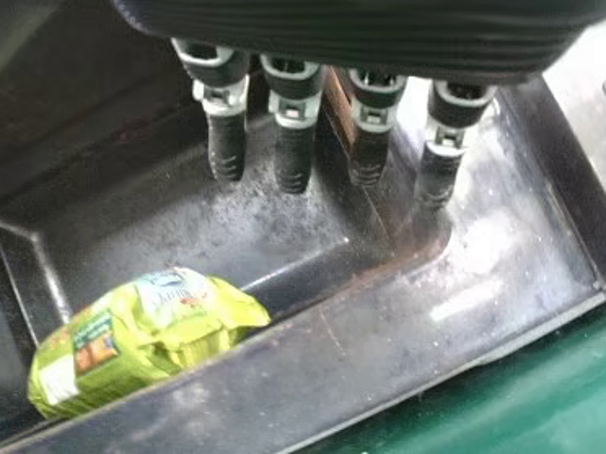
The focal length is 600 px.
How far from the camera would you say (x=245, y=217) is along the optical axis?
0.50m

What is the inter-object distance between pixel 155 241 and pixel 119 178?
0.211 ft

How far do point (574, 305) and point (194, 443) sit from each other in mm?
126

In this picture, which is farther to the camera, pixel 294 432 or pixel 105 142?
pixel 105 142

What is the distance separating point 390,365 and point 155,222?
0.36 m

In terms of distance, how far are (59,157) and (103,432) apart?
0.33 m

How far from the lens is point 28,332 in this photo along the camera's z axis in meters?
0.47

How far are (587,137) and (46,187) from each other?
44.5cm

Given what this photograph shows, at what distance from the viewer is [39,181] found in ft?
1.55

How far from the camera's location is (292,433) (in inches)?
6.99

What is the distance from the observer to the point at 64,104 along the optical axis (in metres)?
0.41

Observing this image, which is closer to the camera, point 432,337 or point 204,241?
point 432,337

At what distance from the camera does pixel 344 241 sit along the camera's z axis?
0.48 m

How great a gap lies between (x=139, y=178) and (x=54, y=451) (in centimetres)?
35.3

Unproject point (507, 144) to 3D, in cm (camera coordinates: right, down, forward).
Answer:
(6.4, -2.5, 17.8)

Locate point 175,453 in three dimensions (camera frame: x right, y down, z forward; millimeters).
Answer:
(-40, 72, 179)

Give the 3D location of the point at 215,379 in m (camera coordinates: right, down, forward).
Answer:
(-0.027, 0.047, 0.180)

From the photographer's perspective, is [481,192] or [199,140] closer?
[481,192]

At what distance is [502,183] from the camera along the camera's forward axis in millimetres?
178

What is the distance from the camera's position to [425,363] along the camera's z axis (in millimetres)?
176

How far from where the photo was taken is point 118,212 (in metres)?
0.51
